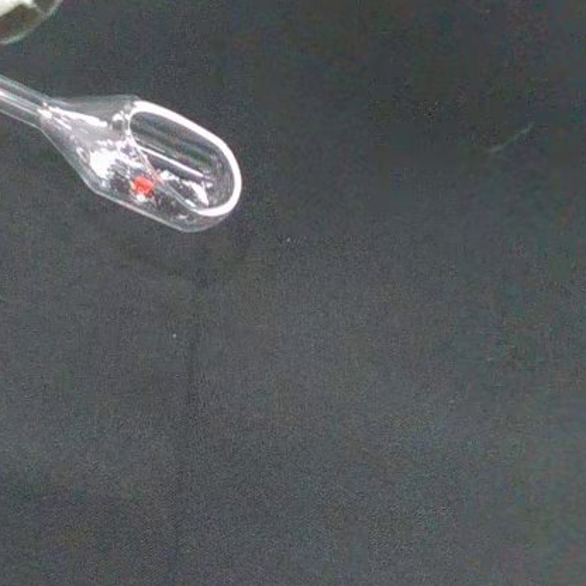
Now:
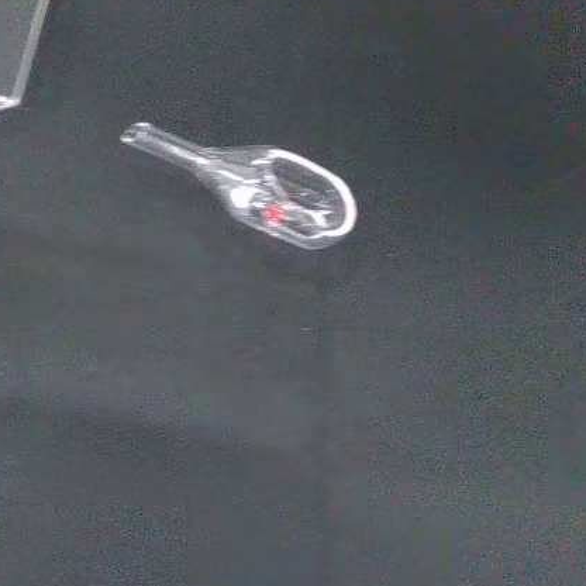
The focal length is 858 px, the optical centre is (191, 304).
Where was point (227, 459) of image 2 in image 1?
[51, 514]
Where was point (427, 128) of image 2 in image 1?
[341, 80]
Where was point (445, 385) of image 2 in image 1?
[342, 407]
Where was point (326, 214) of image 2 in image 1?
[206, 188]
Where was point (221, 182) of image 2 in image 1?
[74, 143]
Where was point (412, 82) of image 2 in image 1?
[326, 21]
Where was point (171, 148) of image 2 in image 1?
[8, 97]
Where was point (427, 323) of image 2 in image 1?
[325, 327]
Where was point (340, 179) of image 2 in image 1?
[225, 143]
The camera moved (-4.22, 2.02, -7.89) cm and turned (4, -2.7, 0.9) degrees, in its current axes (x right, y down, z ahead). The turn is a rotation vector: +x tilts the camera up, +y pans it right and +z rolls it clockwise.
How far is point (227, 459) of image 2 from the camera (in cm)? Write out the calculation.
Same point in image 1: (51, 514)
Lens distortion: small
With the camera's turn undone = (51, 514) rotated by (-4, 2.7, -0.9) degrees = (94, 579)
Parallax in x = 94 − 227 = -133 px
Pixels from centre = 94 − 191 = -97 px
Depth = (focal length × move right − pixels from centre × move ahead) / parallax = (858 × (-4.22) − (-97) × (-7.89)) / (-133) = (-3620.76 − 765.33) / (-133) = -4386.09 / (-133) = 33.0 cm
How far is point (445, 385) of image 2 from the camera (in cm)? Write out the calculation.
Same point in image 1: (342, 407)
Lens distortion: small
With the camera's turn undone = (342, 407) rotated by (-4, 2.7, -0.9) degrees = (388, 467)
Parallax in y = 467 − 385 = 82 px
Pixels from centre = 467 − 304 = 163 px
Depth = (focal length × move down − pixels from centre × move ahead) / parallax = (858 × 2.02 − 163 × (-7.89)) / 82 = (1733.16 − (-1286.07)) / 82 = 3019.23 / 82 = 36.8 cm
